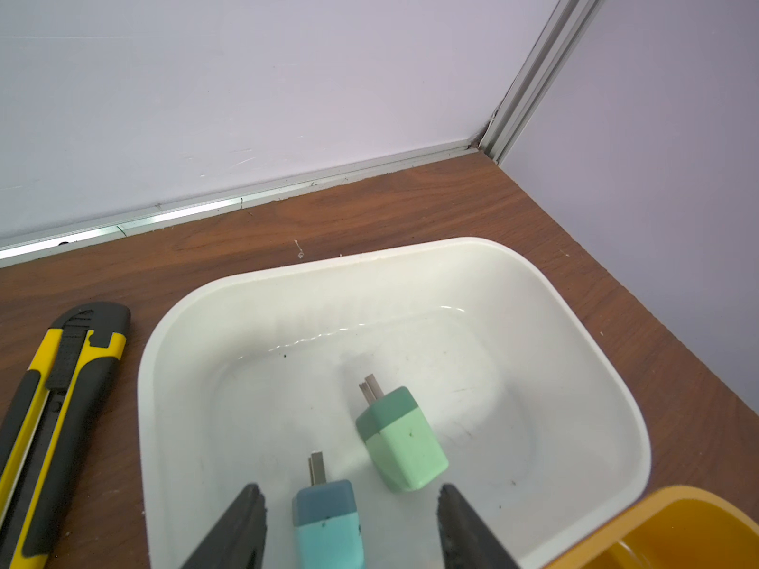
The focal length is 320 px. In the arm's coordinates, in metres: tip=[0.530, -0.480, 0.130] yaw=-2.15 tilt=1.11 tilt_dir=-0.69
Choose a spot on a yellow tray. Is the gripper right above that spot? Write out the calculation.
Yellow tray: at (682, 528)
Going straight down, the gripper lands at: (318, 513)
Error right in the image ≈ 0.205 m
Error up in the image ≈ -0.003 m
Image right, in the arm's axes = (cos(yaw), sin(yaw)) = (cos(-2.15), sin(-2.15)) = (-0.547, -0.837)
Image up, in the arm's axes = (-sin(yaw), cos(yaw)) = (0.837, -0.547)
Move = error right × image right + error up × image up = 0.205 × (-0.547, -0.837) + (-0.003) × (0.837, -0.547) = (-0.115, -0.170) m
Goal = tip + move = (0.530, -0.480) + (-0.115, -0.170) = (0.415, -0.650) m
Length of the move = √((-0.115)² + (-0.170)²) = 0.205 m
Lined up (within 0.02 m)? 0.205 ≥ 0.02, so no
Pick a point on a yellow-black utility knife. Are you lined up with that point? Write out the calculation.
Yellow-black utility knife: at (62, 390)
Going straight down, the gripper lands at: (318, 513)
Error right in the image ≈ -0.135 m
Error up in the image ≈ 0.053 m
Image right, in the arm's axes = (cos(yaw), sin(yaw)) = (cos(-2.15), sin(-2.15)) = (-0.547, -0.837)
Image up, in the arm's axes = (-sin(yaw), cos(yaw)) = (0.837, -0.547)
Move = error right × image right + error up × image up = -0.135 × (-0.547, -0.837) + 0.053 × (0.837, -0.547) = (0.118, 0.084) m
Goal = tip + move = (0.530, -0.480) + (0.118, 0.084) = (0.648, -0.396) m
Length of the move = √(0.118² + 0.084²) = 0.145 m
Lined up (within 0.02 m)? 0.145 ≥ 0.02, so no
